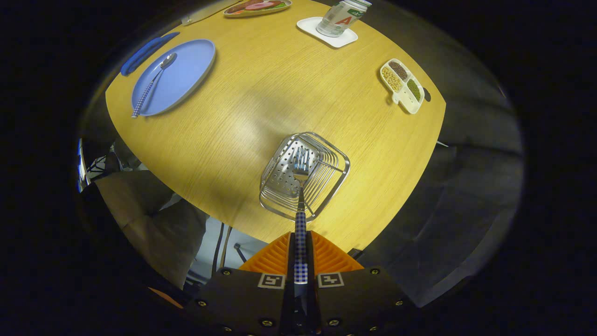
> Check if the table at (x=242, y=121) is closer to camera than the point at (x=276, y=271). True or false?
false
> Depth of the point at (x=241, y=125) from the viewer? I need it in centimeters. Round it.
22 cm
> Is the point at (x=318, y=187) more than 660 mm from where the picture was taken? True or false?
false
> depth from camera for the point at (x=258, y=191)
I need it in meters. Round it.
0.25 m
